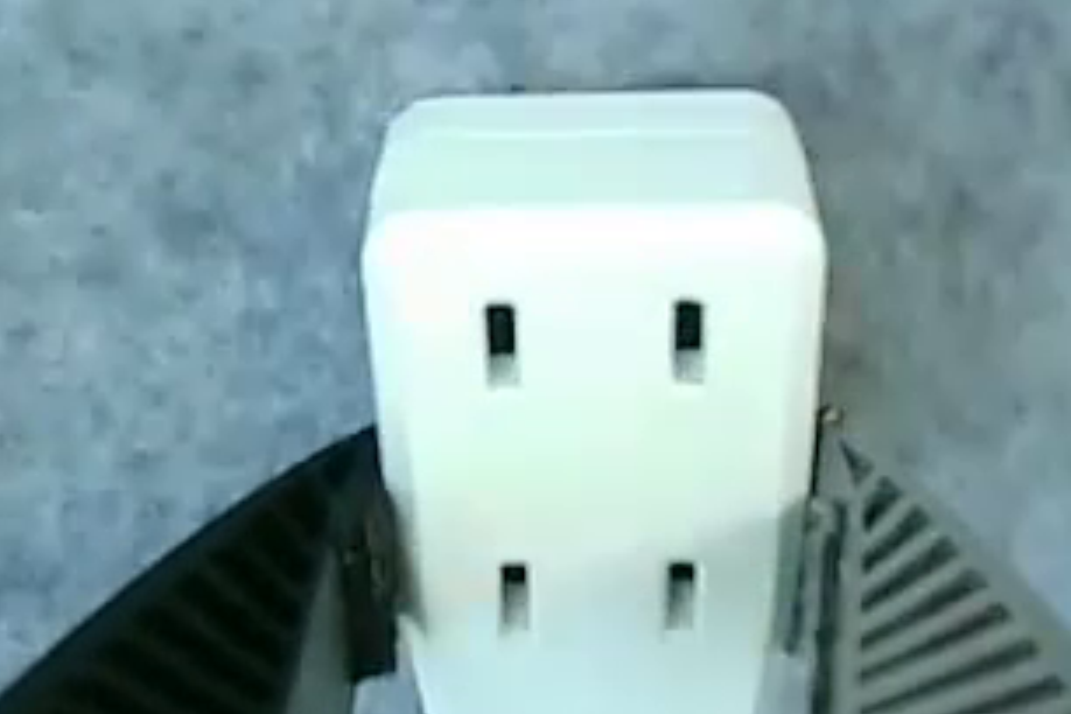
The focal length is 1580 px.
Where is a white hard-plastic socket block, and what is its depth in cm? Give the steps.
Location: (596, 229)
Endpoints: (379, 425), (813, 425)
Size in the image = 813 − 379 = 434 px
Real size ≈ 3.1 cm
Depth = focal length × real size ÷ size in the image = 1580 × 3.1 ÷ 434 = 11.3 cm
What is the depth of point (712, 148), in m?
0.108
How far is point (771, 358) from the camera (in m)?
0.109
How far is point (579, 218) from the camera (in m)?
0.103
